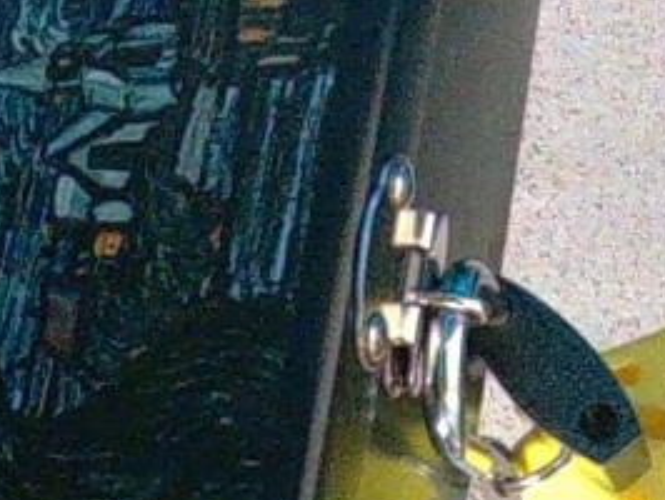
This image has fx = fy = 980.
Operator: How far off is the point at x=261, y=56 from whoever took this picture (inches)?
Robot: Approx. 4.0in.
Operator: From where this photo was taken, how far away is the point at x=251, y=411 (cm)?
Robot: Approx. 9.1cm.
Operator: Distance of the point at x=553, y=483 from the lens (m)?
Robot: Approx. 0.167m.
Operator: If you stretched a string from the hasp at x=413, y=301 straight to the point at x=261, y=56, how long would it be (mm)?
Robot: Approx. 31mm.
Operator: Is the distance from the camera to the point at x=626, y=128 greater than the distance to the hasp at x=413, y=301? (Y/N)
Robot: Y.
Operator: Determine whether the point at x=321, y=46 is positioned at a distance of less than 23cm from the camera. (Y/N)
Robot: Y.
